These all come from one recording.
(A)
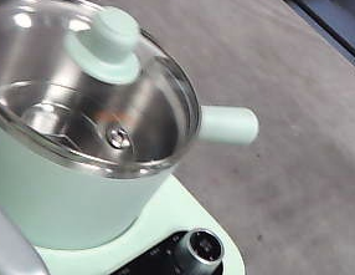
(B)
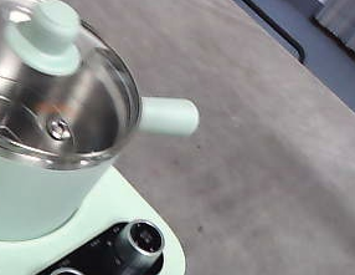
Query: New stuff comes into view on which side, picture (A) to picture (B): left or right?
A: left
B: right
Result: B
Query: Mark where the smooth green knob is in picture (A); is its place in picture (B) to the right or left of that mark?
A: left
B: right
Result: A
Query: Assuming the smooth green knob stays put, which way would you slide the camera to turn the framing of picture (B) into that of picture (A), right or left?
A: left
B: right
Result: A
